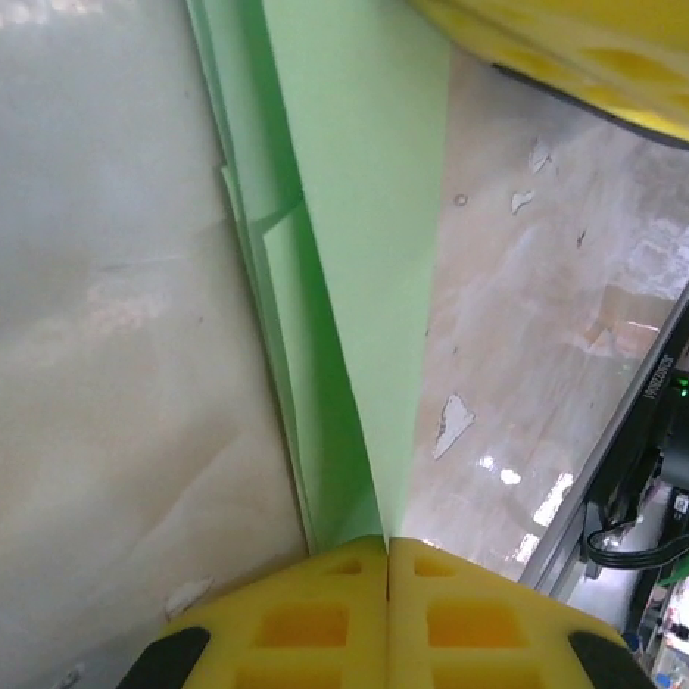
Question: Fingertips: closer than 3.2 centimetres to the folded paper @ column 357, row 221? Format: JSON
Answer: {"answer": false}

